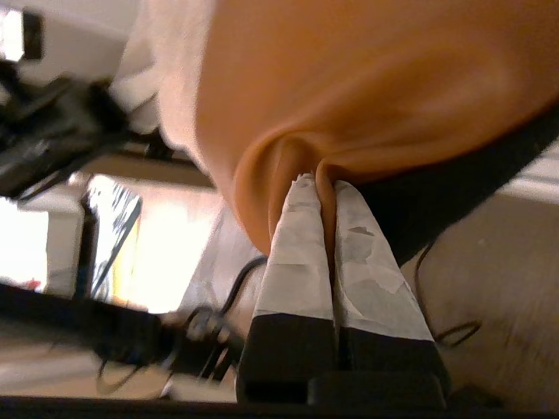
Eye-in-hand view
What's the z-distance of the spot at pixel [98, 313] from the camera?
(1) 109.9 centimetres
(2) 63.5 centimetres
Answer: 2
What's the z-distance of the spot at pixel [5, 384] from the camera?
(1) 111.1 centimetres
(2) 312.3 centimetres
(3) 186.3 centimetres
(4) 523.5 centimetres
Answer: 1
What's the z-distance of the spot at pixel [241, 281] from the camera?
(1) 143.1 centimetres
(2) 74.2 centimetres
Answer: 1
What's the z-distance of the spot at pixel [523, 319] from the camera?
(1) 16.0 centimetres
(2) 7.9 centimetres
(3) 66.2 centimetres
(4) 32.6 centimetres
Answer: 3
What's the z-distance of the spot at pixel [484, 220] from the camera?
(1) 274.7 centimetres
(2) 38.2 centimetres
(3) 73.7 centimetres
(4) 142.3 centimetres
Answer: 3
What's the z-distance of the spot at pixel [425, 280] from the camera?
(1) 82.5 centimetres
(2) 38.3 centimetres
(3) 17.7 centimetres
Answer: 1
